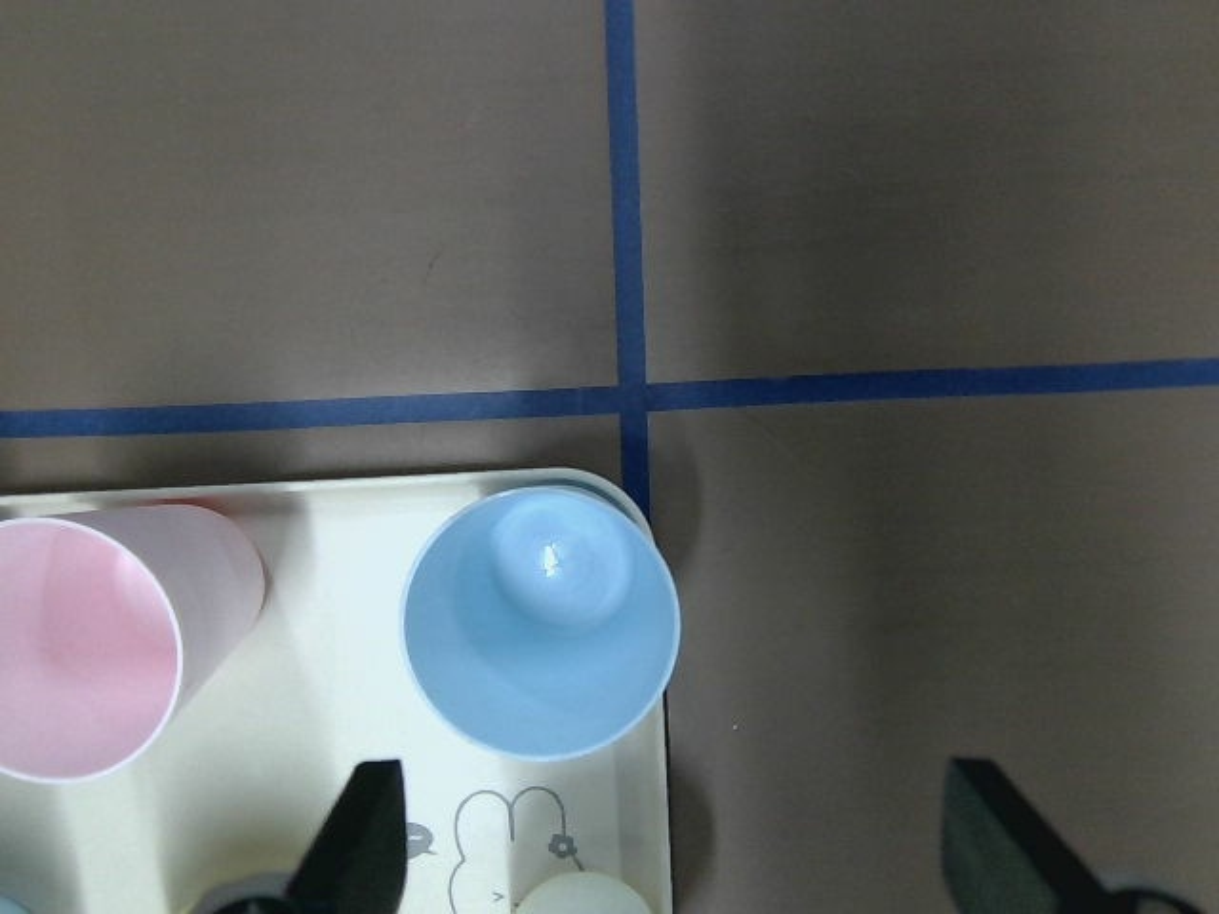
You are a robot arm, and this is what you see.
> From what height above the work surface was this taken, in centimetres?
31.5 centimeters
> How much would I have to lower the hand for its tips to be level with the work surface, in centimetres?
16.3 centimeters
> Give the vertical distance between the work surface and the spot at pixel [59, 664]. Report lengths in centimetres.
4.6 centimeters
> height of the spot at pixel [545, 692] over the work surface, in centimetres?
4.6 centimeters
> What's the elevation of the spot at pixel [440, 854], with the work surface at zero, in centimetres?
0.0 centimeters
